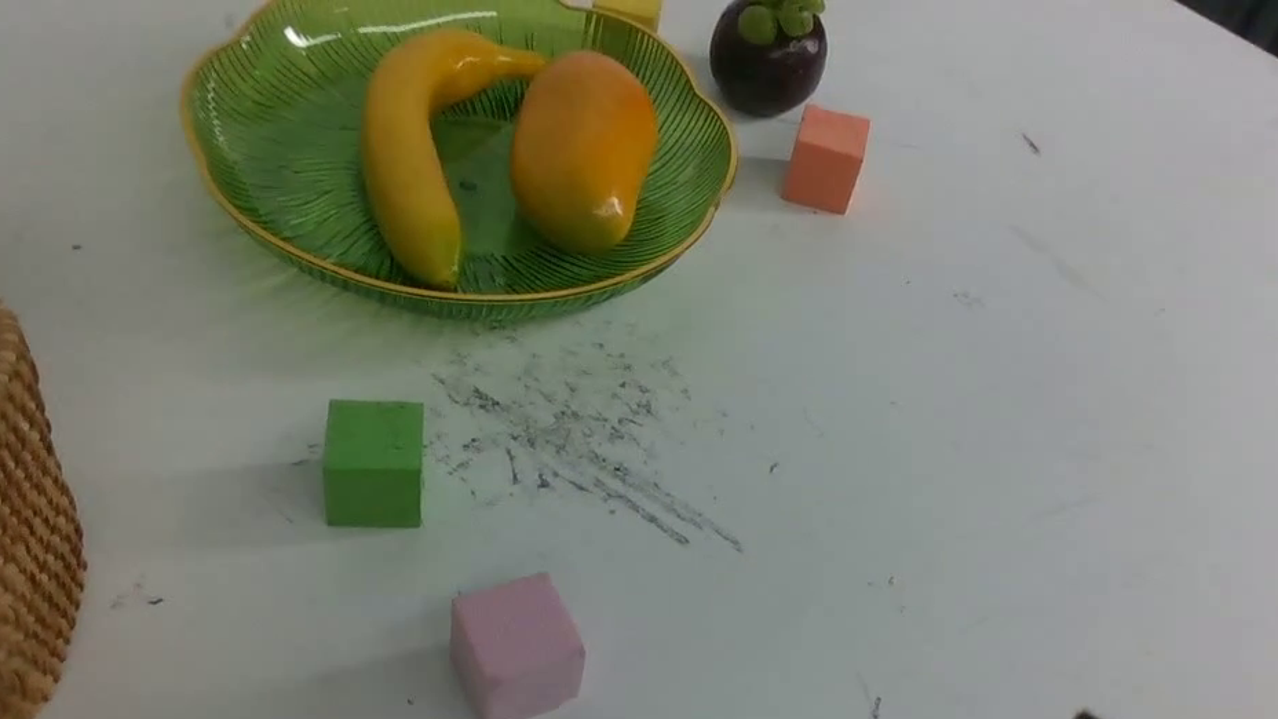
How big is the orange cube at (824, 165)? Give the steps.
Actual size ~ 4.8 cm
Opposite edges: (813, 207), (839, 113)
Size in the image = sqrt((839 - 813)**2 + (207 - 113)**2) = 98 px
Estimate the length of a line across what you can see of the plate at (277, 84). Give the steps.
Actual size ~ 24.5 cm
Opposite edges: (197, 161), (737, 161)
Size in the image = 737 - 197 = 540 px
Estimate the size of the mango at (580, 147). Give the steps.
Actual size ~ 9.5 cm
Opposite edges: (551, 243), (609, 58)
Size in the image = sqrt((609 - 551)**2 + (243 - 58)**2) = 194 px
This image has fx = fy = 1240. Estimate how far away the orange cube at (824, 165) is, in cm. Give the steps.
Distance from the camera = focal length * actual size / size in the image = 1240 * 4.8 / 98 = 60.7 cm
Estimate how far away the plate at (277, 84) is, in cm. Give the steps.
Distance from the camera = focal length * actual size / size in the image = 1240 * 24.5 / 540 = 56.3 cm
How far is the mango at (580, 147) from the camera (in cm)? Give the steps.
Distance from the camera = focal length * actual size / size in the image = 1240 * 9.5 / 194 = 60.7 cm
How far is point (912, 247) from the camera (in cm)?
66.9
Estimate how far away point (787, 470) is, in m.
0.542
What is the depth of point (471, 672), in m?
0.416
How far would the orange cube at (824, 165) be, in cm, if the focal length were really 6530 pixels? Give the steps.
Distance from the camera = focal length * actual size / size in the image = 6530 * 4.8 / 98 = 319.8 cm
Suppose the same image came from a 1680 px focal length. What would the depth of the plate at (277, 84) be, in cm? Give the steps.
Distance from the camera = focal length * actual size / size in the image = 1680 * 24.5 / 540 = 76.2 cm
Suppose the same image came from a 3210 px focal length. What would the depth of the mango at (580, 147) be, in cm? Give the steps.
Distance from the camera = focal length * actual size / size in the image = 3210 * 9.5 / 194 = 157.2 cm
